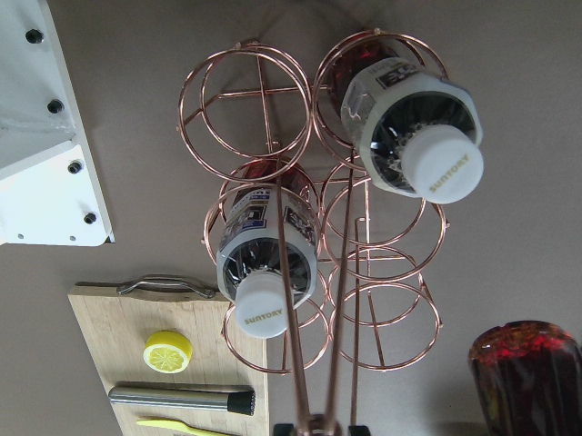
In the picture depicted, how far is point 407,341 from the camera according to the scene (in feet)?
1.822

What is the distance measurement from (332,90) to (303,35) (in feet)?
0.167

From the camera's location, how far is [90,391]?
663 millimetres

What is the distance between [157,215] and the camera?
467 millimetres

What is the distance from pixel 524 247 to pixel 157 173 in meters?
0.401

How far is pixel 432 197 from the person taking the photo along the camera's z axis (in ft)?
0.686

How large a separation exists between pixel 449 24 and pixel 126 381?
0.611 metres

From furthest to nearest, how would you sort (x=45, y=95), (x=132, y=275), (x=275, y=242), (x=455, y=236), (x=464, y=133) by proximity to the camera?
1. (x=132, y=275)
2. (x=455, y=236)
3. (x=45, y=95)
4. (x=275, y=242)
5. (x=464, y=133)

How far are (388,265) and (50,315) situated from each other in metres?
0.451

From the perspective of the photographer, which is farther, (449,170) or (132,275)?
(132,275)

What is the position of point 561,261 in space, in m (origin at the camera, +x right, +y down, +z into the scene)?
(0.300, 0.045, 0.469)

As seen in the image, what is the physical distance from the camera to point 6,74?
1.200 ft

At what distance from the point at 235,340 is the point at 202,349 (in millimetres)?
50

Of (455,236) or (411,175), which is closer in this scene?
(411,175)

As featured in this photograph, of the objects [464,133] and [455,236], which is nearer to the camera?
[464,133]

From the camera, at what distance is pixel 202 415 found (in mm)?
652

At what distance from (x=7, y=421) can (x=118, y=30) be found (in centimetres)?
72.3

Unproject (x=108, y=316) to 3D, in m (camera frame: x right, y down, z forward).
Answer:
(-0.235, 0.124, 0.544)

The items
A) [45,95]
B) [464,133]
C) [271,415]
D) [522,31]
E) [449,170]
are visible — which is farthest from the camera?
[271,415]

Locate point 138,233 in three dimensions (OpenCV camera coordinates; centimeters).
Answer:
(-17.4, 1.5, 48.2)

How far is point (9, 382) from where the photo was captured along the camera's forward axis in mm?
664

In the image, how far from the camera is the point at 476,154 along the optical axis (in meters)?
0.200

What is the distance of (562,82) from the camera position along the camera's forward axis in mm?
363
